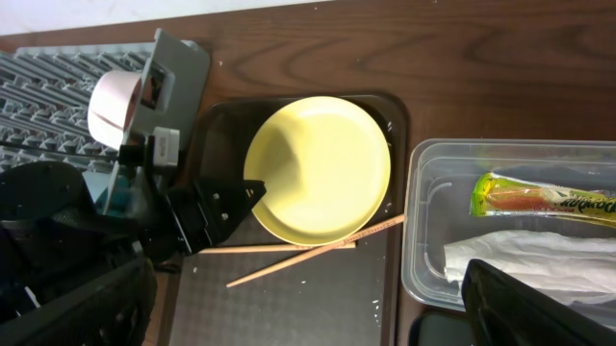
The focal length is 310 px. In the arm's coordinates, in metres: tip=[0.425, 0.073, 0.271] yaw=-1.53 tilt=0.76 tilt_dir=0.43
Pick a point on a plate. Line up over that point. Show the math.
Plate: pixel (318, 157)
Spot straight below the gripper: (389, 264)
Error right in the image: about -0.081 m
Error up in the image: about 0.130 m
Image right, in the arm's axes = (cos(yaw), sin(yaw)) = (cos(-1.53), sin(-1.53)) = (0.041, -0.999)
Image up, in the arm's axes = (-sin(yaw), cos(yaw)) = (0.999, 0.041)
Move = error right * image right + error up * image up = -0.081 * (0.041, -0.999) + 0.130 * (0.999, 0.041) = (0.127, 0.086) m
Target = tip + move = (0.425, 0.073) + (0.127, 0.086) = (0.552, 0.159) m
Length of the move = sqrt(0.127^2 + 0.086^2) = 0.153 m
Lined up before the move (within 0.02 m)? 0.153 >= 0.02, so no
